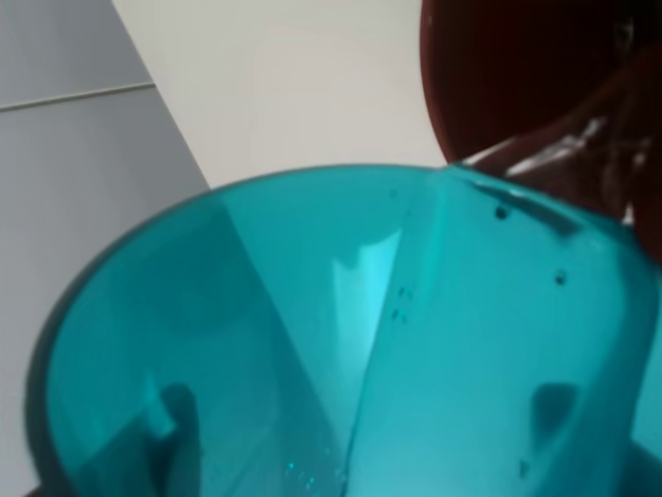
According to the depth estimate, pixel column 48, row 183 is 50 cm from the camera.
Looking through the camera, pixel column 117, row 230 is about 52 cm away.
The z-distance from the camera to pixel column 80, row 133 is 52 cm.
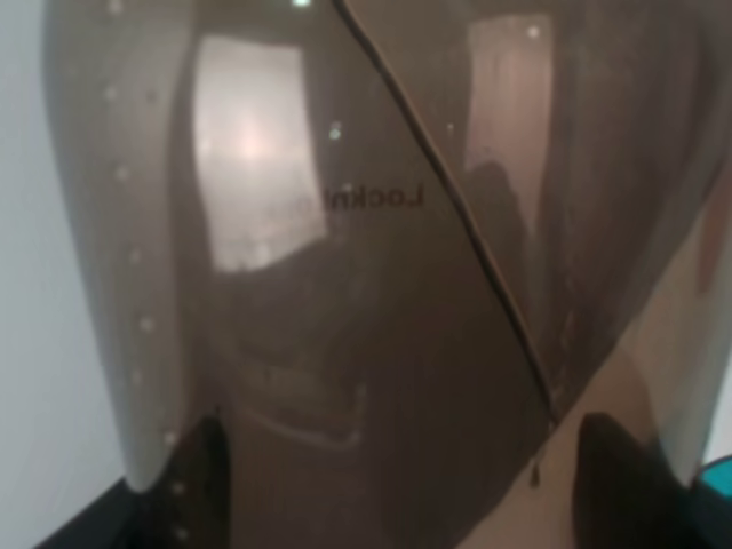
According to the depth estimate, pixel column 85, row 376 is 35 cm from the camera.
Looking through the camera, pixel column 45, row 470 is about 36 cm away.
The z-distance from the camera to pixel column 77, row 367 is 35 cm.
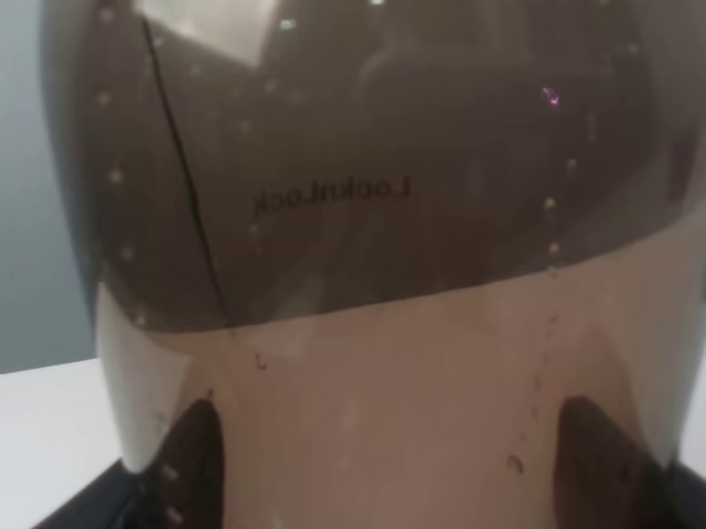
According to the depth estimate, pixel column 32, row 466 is 23 cm from the camera.
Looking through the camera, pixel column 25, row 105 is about 34 cm away.
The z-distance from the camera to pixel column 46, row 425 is 25 cm.
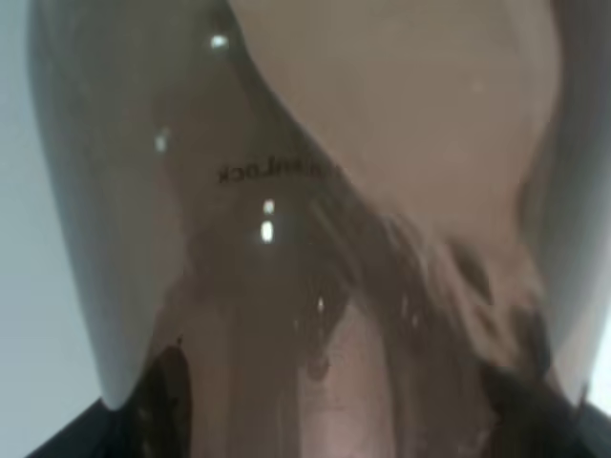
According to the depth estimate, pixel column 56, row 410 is 29 cm from the camera.
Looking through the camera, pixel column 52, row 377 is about 29 cm away.
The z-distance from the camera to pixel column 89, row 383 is 29 cm.
